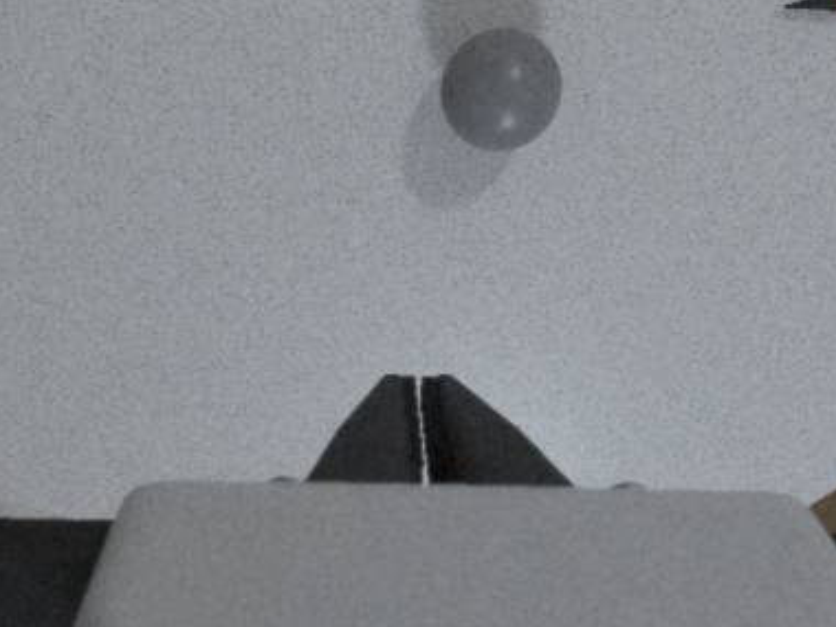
Question: How far is point [302, 430] from the tool's pointing line, up or down, in the wrist camera image? No need to be exact.
Answer: 24 cm down

Question: In this picture, how far from the camera is the ball? No need to be exact.
Answer: 35 cm

Question: To grab point [689, 133], do I steer left or right?
Answer: right

Question: gripper axis vs the ball: inside 2 cm?
Answer: no

